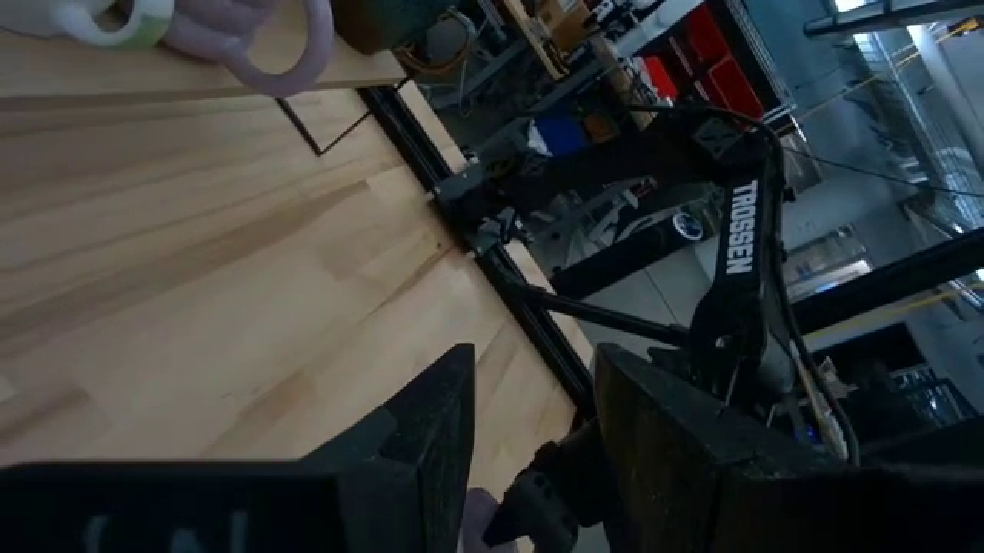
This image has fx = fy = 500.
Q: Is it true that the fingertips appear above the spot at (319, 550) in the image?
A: yes
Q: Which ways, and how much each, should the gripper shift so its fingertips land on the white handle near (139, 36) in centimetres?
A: 16.2 to the left, 8.2 up and 13.5 forward
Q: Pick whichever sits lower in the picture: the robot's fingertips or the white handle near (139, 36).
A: the robot's fingertips
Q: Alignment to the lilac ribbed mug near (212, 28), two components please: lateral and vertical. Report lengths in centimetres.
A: 17.9 to the left and 9.7 up
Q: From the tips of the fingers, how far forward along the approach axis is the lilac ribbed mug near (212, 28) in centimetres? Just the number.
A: 23.0
